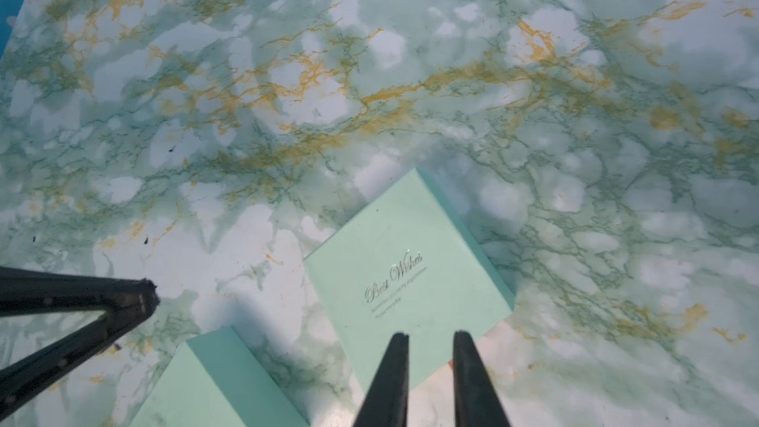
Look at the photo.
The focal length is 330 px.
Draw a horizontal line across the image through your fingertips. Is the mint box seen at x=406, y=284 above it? Yes.
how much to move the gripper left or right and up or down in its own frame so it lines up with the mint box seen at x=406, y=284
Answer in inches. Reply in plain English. The sideways and vertical offset from the gripper's axis to the mint box seen at x=406, y=284 is 0.3 in left and 1.9 in down.
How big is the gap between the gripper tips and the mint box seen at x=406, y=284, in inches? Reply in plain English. The Euclidean distance from the gripper fingertips to the mint box seen at x=406, y=284 is 3.4 in.
